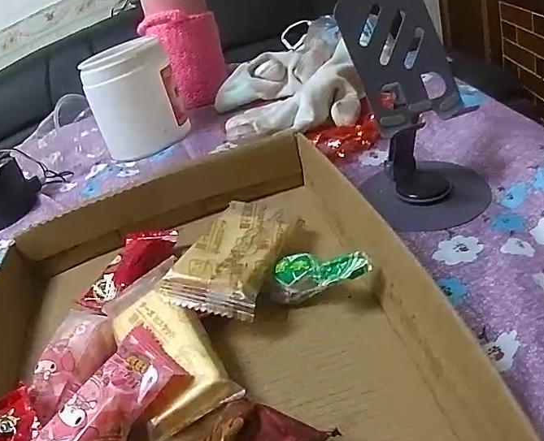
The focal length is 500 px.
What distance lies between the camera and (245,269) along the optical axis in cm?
21.9

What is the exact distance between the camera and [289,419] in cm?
14.4

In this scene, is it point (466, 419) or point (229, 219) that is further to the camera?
point (229, 219)

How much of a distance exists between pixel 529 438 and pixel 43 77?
1.612 metres

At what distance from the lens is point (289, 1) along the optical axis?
1.459m

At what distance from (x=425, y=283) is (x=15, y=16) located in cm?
181.8

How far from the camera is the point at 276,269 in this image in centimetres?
23.0

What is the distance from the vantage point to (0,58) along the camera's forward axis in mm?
1552

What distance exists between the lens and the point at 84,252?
0.325m

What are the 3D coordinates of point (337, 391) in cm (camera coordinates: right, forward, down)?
(2.5, 18.4, 6.6)

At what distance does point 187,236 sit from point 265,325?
109mm

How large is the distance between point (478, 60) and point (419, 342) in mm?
1239

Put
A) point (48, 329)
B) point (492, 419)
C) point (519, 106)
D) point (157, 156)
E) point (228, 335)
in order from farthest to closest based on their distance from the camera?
point (519, 106) > point (157, 156) > point (48, 329) > point (228, 335) > point (492, 419)

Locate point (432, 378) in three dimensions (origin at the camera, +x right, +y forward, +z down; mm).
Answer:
(60, 172, 57)

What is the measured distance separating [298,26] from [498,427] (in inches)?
58.26

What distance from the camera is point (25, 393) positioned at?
0.193m

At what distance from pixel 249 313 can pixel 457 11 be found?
61.31 inches

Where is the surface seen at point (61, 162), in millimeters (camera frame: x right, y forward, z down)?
(-236, 533, -77)

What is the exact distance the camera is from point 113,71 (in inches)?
16.91

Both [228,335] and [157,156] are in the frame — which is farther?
[157,156]

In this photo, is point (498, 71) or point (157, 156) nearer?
point (157, 156)

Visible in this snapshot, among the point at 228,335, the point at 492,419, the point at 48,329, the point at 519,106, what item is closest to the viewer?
the point at 492,419

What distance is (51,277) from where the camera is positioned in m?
0.325
